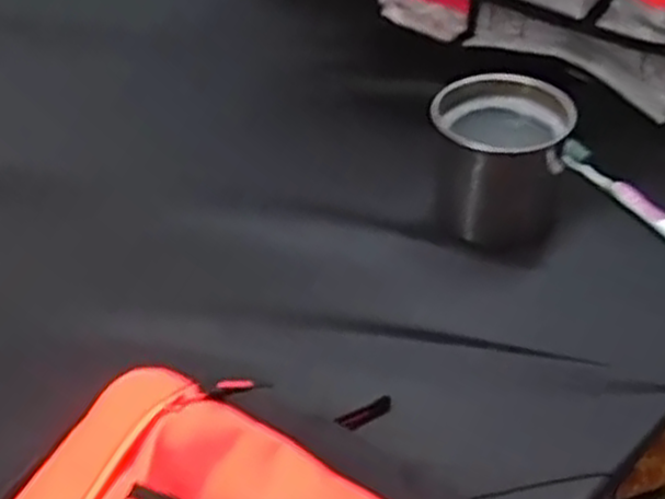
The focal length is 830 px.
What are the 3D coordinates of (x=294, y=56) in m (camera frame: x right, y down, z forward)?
(-0.036, -0.189, 0.867)

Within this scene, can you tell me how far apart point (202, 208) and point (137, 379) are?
0.743ft

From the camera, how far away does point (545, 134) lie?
24.94 inches

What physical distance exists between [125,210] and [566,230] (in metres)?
0.344

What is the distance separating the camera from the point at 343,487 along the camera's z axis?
17.39 inches

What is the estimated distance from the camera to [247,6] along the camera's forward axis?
0.898 metres

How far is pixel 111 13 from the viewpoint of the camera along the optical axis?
3.003 ft

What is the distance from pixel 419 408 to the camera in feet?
1.715

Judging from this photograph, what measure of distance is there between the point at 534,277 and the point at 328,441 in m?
0.243

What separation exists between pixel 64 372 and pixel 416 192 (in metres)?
0.297

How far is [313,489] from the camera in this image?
0.436 m

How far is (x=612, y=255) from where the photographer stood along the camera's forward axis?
0.627 meters

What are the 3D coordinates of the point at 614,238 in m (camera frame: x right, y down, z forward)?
(0.221, -0.009, 0.639)

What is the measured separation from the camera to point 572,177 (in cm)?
70.0

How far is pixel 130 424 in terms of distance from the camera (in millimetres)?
448

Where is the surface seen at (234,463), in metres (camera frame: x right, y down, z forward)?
(-0.051, 0.114, 0.434)
